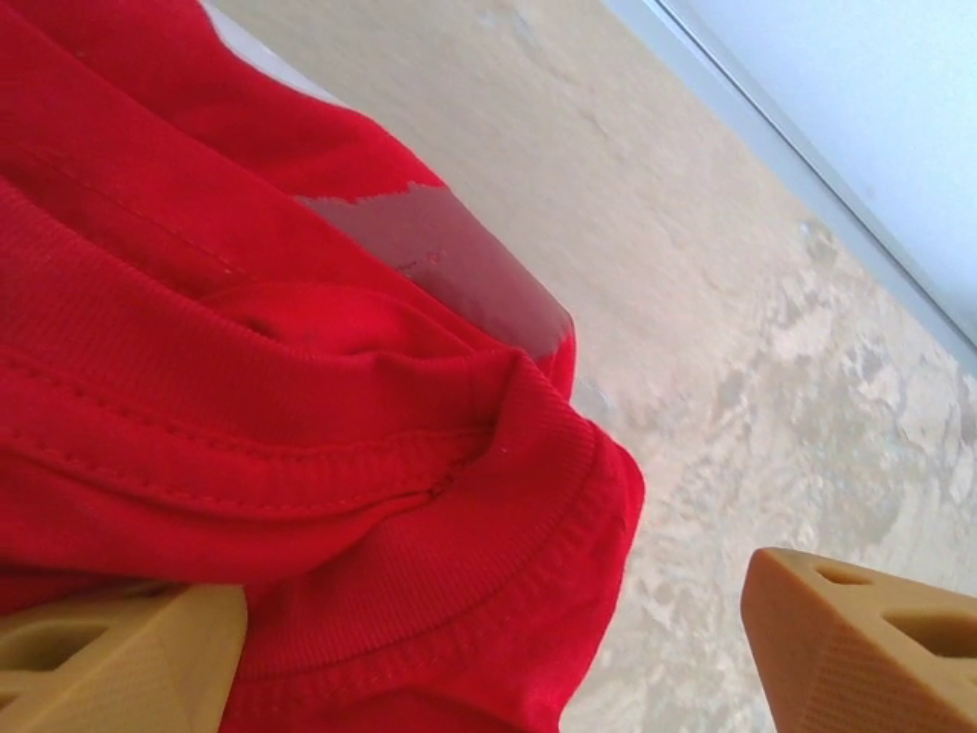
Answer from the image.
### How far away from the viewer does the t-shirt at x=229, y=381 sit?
82 millimetres.

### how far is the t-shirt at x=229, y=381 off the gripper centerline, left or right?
Left by 36 millimetres.

